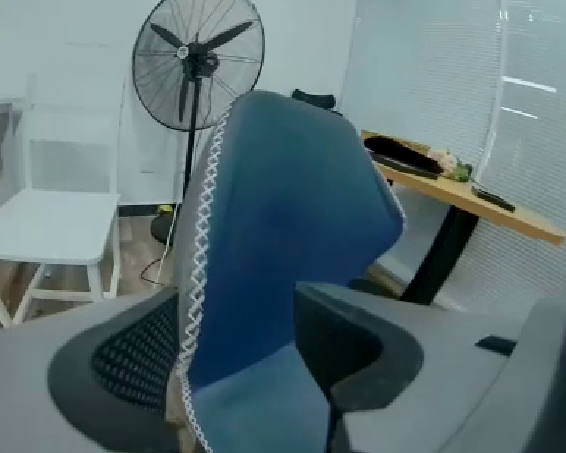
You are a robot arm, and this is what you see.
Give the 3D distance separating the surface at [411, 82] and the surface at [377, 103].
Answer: 0.273 meters
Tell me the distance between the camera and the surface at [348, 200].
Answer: 0.313 meters
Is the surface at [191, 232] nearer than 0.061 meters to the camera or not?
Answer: No
